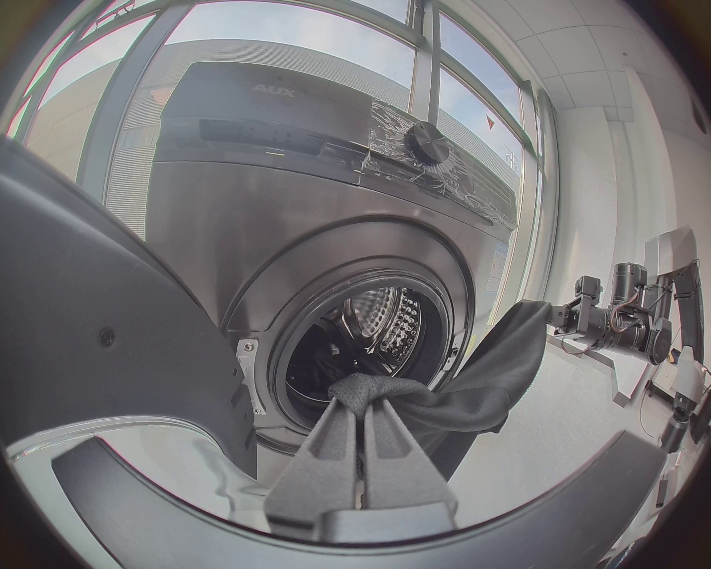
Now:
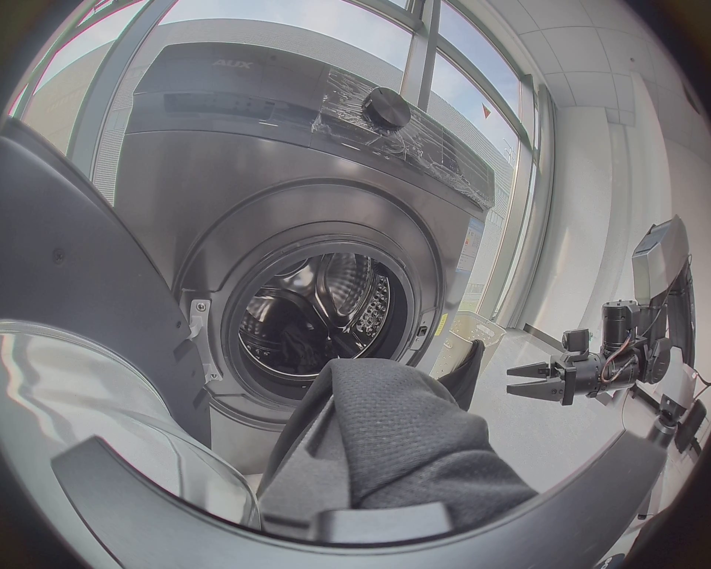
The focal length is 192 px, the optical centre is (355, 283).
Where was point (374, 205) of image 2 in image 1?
[417, 239]
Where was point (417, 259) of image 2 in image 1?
[451, 286]
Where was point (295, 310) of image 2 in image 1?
[322, 334]
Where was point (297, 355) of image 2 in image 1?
[330, 381]
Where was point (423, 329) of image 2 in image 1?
[455, 350]
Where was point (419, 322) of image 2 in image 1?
[451, 345]
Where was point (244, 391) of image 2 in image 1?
[286, 422]
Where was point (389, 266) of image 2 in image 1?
[428, 296]
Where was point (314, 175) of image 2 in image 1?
[363, 213]
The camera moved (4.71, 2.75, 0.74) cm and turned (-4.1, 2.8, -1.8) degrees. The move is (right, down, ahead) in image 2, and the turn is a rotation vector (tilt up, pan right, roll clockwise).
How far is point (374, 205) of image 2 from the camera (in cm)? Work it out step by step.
Same point in image 1: (417, 239)
Lens distortion: small
With the camera's turn undone = (417, 239) rotated by (4.1, -2.8, 1.8) degrees = (409, 227)
Disparity in x = 409 − 374 = 35 px
Pixels from centre = 409 − 355 = 54 px
Depth = (focal length × move right − pixels from centre × move ahead) ÷ disparity = (192 × 4.71 − 54 × 0.74) ÷ 35 = (904.32 − 39.96) ÷ 35 = 864.36 ÷ 35 = 24.7 cm
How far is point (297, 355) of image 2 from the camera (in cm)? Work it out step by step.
Same point in image 1: (330, 381)
Lens distortion: small
With the camera's turn undone = (330, 381) rotated by (4.1, -2.8, 1.8) degrees = (319, 364)
Disparity in x = 319 − 297 = 22 px
Pixels from centre = 319 − 355 = -36 px
Depth = (focal length × move right − pixels from centre × move ahead) ÷ disparity = (192 × 4.71 − (-36) × 0.74) ÷ 22 = (904.32 − (-26.64)) ÷ 22 = 930.96 ÷ 22 = 42.3 cm
